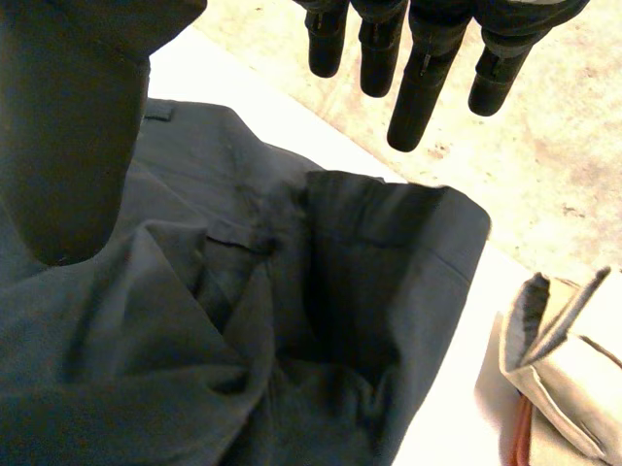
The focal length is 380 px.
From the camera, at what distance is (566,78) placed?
50.4cm

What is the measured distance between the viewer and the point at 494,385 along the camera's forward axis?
0.33m

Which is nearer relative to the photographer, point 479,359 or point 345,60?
point 479,359

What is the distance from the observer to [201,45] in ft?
2.36

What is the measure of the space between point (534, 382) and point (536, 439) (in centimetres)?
3.8

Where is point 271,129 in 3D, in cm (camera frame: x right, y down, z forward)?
(-5.2, -14.5, 55.5)

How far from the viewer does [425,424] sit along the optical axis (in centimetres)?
26.7

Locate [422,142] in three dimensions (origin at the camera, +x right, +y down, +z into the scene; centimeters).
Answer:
(18.7, -14.3, 62.4)

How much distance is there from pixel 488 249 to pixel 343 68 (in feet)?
1.25

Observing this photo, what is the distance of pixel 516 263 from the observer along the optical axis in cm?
59.5

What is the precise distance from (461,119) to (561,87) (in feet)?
0.43

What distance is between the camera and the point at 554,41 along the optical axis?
1.633 feet

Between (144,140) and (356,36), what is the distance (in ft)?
1.51

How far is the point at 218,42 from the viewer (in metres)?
0.76

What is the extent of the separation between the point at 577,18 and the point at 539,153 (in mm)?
171

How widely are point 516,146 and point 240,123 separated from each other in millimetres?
445

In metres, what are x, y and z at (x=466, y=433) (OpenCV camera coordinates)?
(0.116, 0.149, 0.277)

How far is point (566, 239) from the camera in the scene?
22.07 inches

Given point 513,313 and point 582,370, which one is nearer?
point 582,370

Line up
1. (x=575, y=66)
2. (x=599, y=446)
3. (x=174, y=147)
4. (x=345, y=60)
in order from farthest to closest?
(x=345, y=60), (x=575, y=66), (x=174, y=147), (x=599, y=446)

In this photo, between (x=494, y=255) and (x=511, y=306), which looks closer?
(x=511, y=306)

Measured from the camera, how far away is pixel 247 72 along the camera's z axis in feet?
2.35

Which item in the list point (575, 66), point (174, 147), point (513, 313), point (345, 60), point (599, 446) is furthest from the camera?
point (345, 60)
